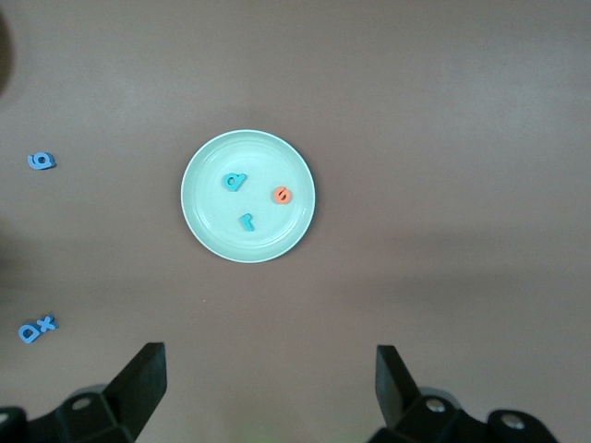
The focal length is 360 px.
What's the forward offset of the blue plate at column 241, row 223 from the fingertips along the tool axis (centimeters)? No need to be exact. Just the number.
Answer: 40
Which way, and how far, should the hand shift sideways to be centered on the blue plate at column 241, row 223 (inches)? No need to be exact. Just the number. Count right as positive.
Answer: -3
